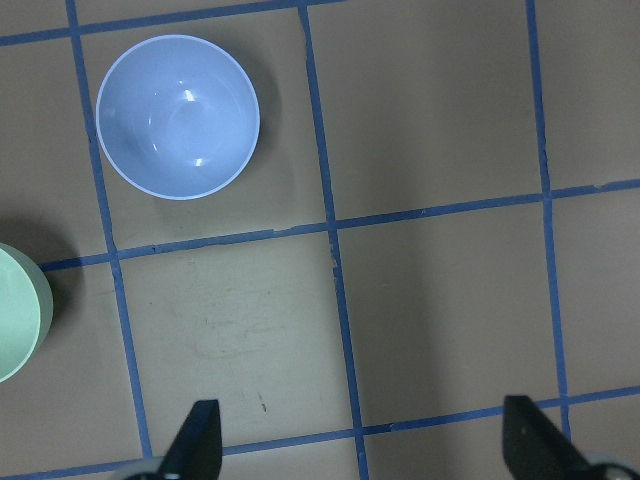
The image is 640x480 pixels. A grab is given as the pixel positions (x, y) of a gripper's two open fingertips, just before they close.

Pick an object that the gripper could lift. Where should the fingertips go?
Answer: [[202, 97], [232, 48]]

